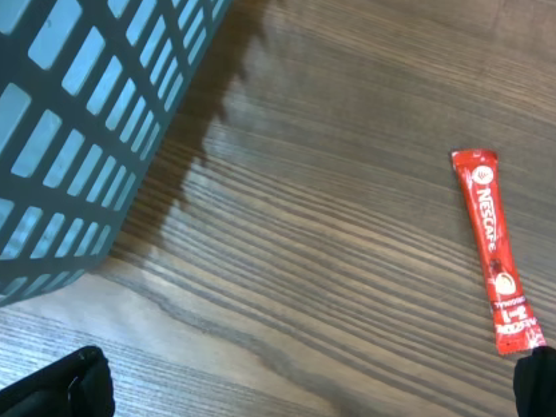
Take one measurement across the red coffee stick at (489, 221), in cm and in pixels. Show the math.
Physical size: about 15.3 cm
Endpoints: (472, 150), (522, 349)
Apparent size = sqrt((522 - 472)^2 + (349 - 150)^2) = 205 px
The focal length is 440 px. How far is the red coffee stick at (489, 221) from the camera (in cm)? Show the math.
Depth = focal length * physical size / apparent size = 440 * 15.3 / 205 = 32.8 cm
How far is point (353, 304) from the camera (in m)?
0.319
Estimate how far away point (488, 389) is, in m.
0.316
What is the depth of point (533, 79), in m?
0.353
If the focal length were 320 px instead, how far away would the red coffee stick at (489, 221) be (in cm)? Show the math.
Depth = focal length * physical size / apparent size = 320 * 15.3 / 205 = 23.9 cm
